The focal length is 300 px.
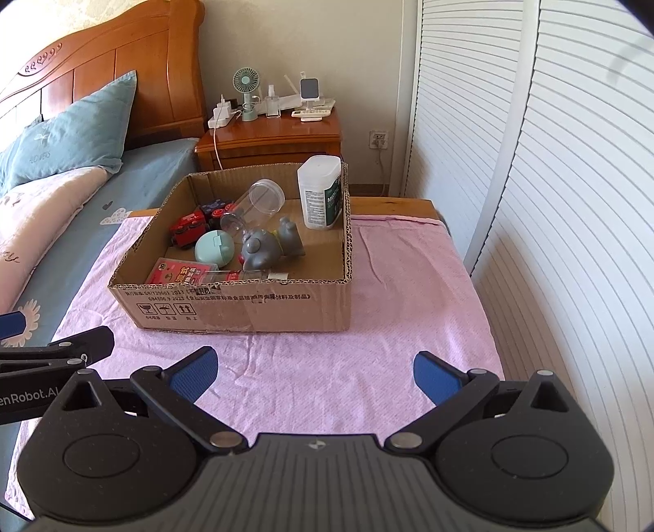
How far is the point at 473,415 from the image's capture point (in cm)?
6.6

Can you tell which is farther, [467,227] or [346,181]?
[467,227]

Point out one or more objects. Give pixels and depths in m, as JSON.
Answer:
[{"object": "cardboard box", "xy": [245, 311], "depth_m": 0.278}, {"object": "upright white bottle", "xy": [321, 192], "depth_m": 0.365}]

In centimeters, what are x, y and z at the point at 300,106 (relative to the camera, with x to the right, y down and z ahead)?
(-9.4, -60.1, 103.5)

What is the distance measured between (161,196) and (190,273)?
1.799ft

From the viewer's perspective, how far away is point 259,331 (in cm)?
30.4

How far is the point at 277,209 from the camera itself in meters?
0.406

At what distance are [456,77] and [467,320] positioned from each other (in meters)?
0.754

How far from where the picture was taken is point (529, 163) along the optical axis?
1.405 ft

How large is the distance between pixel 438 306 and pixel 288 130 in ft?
2.613

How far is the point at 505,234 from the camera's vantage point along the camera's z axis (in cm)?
53.6

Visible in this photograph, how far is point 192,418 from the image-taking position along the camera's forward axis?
0.196ft

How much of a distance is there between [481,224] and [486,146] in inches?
7.68

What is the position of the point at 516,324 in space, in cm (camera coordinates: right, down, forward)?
(36.6, 10.8, 49.8)

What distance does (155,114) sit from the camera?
936 mm

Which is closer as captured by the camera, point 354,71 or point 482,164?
point 482,164

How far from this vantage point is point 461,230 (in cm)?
81.9

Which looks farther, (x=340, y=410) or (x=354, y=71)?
(x=354, y=71)
